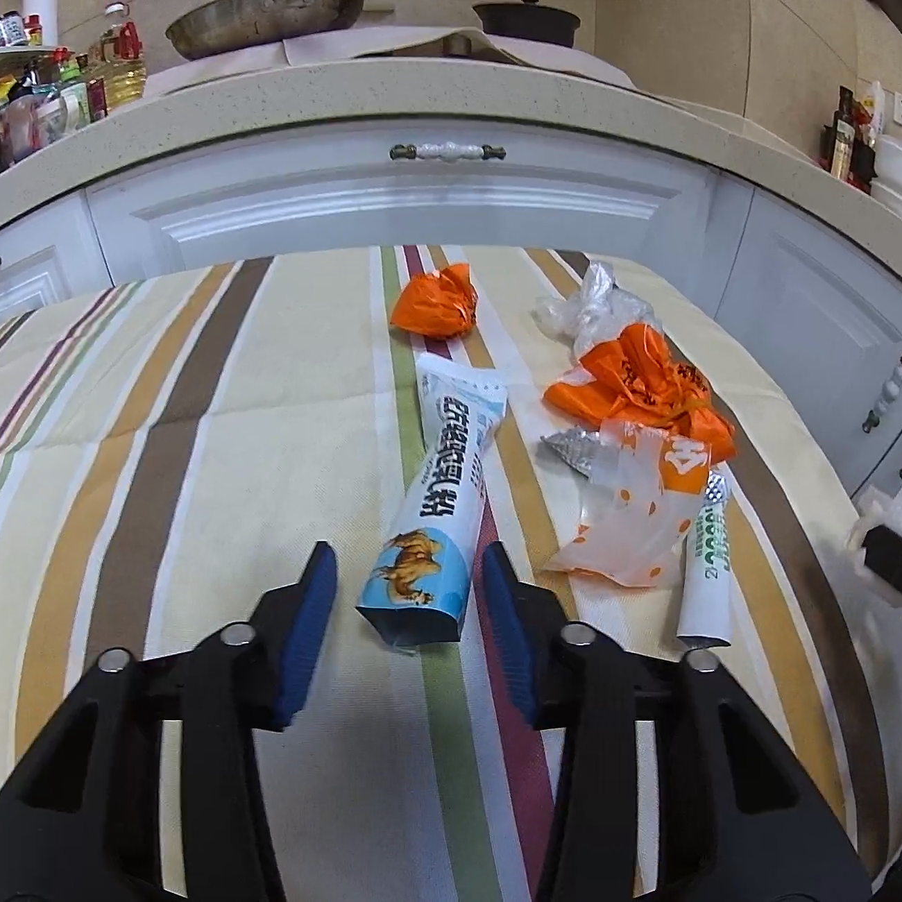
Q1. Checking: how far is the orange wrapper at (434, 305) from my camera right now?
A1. 213 millimeters

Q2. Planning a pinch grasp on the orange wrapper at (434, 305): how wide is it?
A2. 50 millimeters

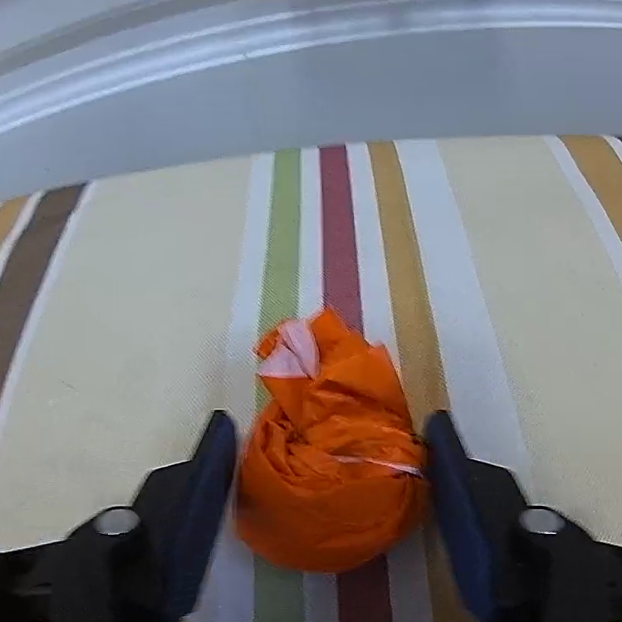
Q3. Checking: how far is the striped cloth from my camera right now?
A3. 144 millimeters

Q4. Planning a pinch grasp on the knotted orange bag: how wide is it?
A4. 37 millimeters

